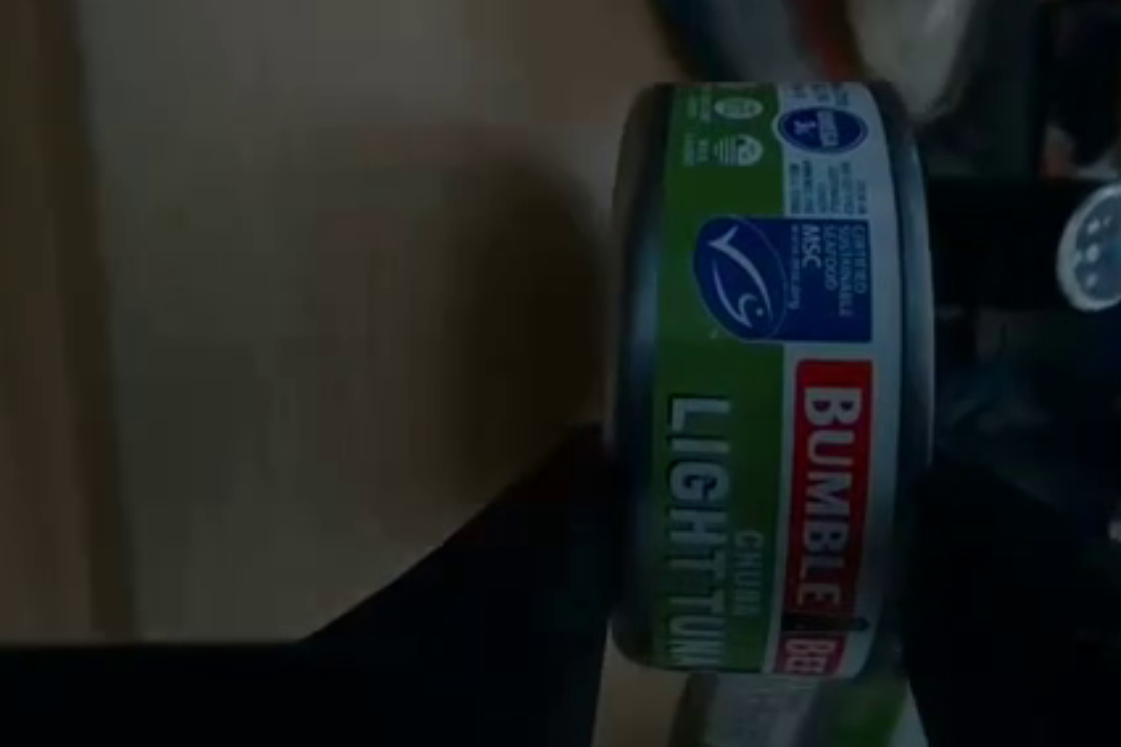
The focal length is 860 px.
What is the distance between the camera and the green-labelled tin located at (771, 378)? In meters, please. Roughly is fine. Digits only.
0.09
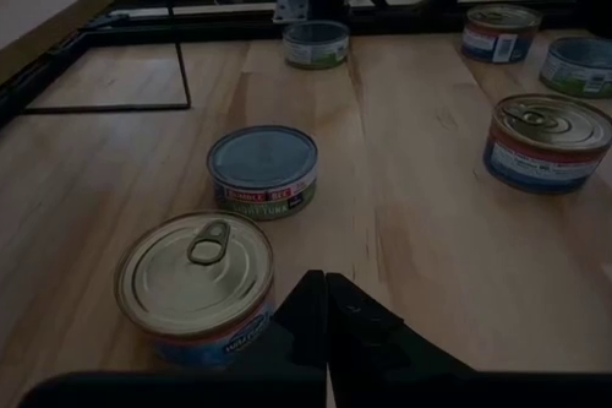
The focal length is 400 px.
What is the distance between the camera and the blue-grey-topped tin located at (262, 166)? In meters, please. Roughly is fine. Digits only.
0.30
